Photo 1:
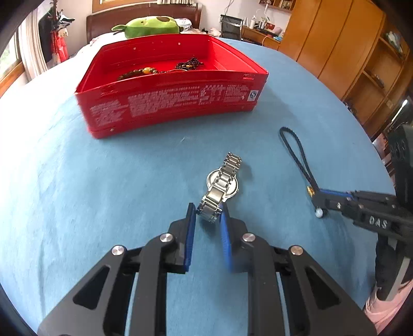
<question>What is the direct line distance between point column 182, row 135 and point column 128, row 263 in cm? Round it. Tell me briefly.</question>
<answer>roughly 16 centimeters</answer>
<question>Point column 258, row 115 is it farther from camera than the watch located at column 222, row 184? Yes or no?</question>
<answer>Yes.</answer>
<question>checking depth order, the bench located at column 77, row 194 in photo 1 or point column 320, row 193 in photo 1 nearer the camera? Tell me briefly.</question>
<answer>The nearer one is the bench located at column 77, row 194 in photo 1.</answer>
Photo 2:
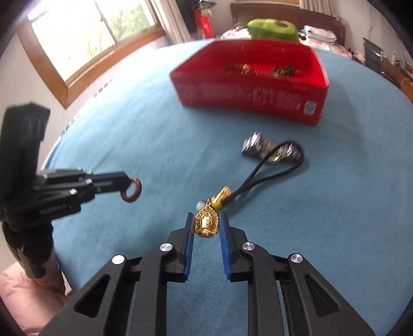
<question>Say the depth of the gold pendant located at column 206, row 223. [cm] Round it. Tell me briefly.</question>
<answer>Approximately 11 centimeters.</answer>
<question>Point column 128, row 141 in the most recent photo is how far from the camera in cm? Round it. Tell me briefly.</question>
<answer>Depth: 26 centimeters.</answer>
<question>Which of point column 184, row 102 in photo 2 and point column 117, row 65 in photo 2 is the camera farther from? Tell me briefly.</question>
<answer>Point column 117, row 65 in photo 2, by depth.</answer>
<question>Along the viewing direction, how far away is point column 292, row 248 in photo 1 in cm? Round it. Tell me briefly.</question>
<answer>Somewhere near 6 centimeters.</answer>
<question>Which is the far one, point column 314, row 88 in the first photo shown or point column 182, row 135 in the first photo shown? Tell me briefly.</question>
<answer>Point column 314, row 88 in the first photo shown sits farther back.</answer>
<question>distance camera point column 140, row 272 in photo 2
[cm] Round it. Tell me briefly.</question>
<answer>Approximately 6 centimeters.</answer>
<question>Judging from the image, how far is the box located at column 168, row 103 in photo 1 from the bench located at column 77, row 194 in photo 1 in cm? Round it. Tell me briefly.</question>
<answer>Looks like 15 centimeters.</answer>
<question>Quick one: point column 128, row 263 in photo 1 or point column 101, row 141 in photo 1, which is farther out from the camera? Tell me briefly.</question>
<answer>Point column 101, row 141 in photo 1 is further away.</answer>
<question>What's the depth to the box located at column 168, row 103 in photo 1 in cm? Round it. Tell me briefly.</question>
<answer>Roughly 17 centimeters from the viewpoint.</answer>
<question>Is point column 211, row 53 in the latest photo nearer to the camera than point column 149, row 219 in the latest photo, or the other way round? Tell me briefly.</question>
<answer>Looks like point column 149, row 219 in the latest photo.</answer>
